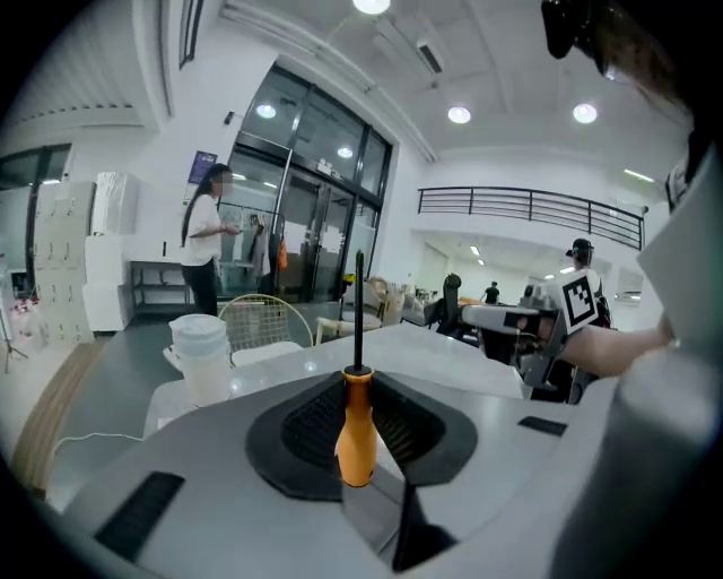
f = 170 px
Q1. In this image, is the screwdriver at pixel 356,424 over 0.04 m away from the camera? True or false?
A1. True

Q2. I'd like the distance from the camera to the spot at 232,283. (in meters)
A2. That's 2.30 m.

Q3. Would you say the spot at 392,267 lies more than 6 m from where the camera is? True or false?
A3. False

